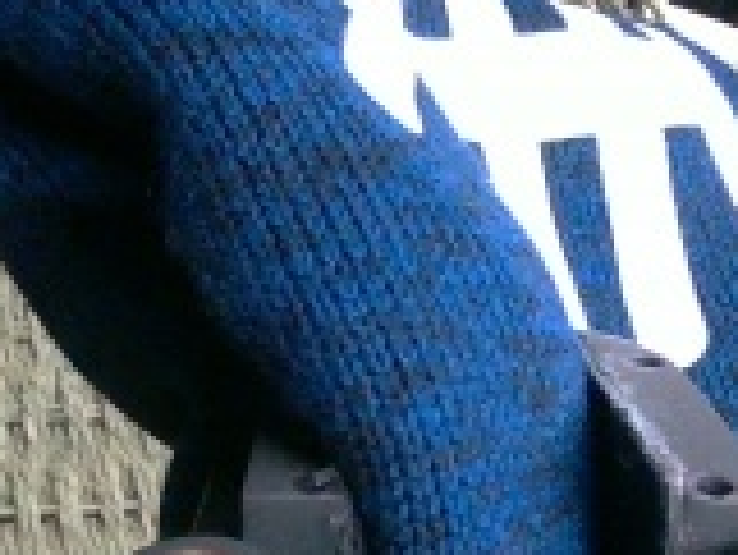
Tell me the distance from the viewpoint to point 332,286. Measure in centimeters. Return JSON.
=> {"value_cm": 8}
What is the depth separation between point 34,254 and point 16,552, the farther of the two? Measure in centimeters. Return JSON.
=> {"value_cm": 13}
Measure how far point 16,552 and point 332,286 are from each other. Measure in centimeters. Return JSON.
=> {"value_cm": 18}
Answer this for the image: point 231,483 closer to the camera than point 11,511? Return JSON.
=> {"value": true}
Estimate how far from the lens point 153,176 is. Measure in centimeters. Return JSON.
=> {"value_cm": 9}
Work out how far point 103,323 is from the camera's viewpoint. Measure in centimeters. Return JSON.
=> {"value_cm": 10}
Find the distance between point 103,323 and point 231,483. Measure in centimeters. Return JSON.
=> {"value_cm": 2}
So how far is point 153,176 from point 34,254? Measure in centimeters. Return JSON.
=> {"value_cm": 2}
